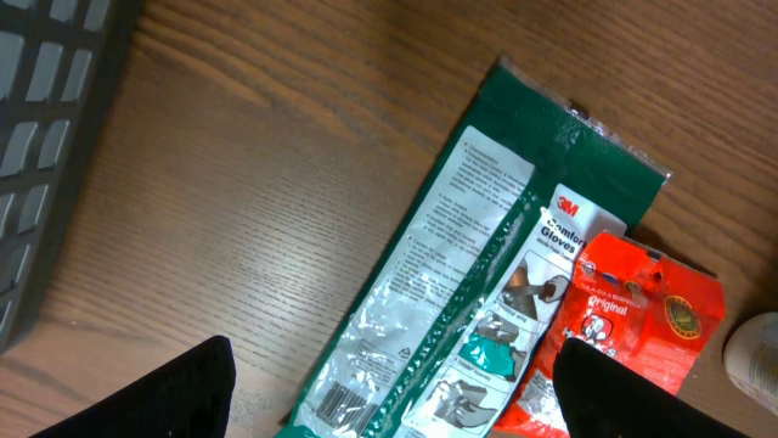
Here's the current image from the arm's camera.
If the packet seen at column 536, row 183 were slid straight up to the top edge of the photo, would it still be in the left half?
No
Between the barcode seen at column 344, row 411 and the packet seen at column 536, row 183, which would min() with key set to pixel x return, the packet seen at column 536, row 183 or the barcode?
The barcode
